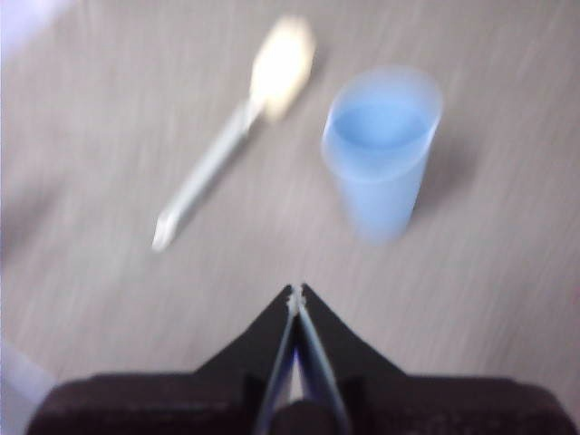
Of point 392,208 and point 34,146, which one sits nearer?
point 392,208

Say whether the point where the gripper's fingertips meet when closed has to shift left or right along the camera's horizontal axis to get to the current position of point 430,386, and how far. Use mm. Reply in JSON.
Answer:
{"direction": "right", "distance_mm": 19}

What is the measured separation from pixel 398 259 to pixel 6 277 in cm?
42.2

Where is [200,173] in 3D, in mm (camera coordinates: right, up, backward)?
(-111, 49, -470)

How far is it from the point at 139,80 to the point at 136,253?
0.317 metres

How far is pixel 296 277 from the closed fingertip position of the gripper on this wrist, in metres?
0.248

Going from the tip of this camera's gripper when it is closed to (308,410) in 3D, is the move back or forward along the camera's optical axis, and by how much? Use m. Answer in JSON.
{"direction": "back", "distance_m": 0.064}

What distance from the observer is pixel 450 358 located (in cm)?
31.4

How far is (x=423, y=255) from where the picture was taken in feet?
1.202

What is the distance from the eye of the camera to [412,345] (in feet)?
1.067

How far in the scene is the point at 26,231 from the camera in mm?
489

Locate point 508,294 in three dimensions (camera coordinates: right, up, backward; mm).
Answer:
(171, -63, -332)

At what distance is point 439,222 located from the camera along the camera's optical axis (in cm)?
38.2

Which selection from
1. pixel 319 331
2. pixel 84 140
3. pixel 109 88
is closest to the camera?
pixel 319 331

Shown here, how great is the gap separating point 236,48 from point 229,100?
0.387 ft

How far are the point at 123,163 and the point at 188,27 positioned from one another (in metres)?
0.292

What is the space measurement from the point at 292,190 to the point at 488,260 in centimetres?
20.2

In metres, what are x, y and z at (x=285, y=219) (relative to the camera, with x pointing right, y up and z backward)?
(-0.013, -0.004, -0.420)

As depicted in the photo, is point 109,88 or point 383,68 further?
point 109,88

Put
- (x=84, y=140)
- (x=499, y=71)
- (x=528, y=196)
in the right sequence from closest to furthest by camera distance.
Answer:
(x=528, y=196)
(x=499, y=71)
(x=84, y=140)

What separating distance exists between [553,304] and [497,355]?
6.2cm

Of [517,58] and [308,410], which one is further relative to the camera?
[517,58]

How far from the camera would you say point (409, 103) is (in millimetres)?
322

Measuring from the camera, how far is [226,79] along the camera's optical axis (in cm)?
57.9

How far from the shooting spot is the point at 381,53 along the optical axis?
54.4 centimetres

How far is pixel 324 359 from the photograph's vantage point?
8.5 centimetres

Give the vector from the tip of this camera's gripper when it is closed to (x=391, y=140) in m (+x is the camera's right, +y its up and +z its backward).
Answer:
(0.078, 0.088, -0.204)
